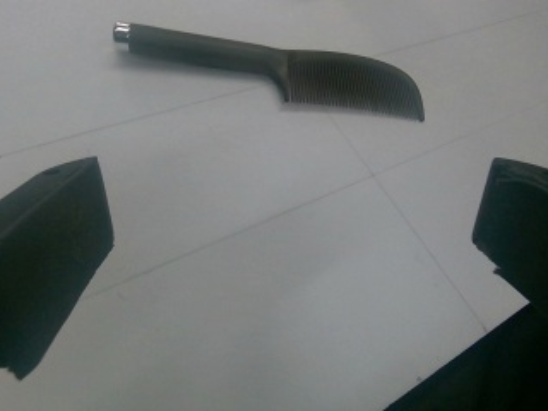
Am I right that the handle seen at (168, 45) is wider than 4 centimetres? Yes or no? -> no
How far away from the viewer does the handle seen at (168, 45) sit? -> 24.1 centimetres
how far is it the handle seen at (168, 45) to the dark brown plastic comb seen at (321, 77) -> 10.5 centimetres
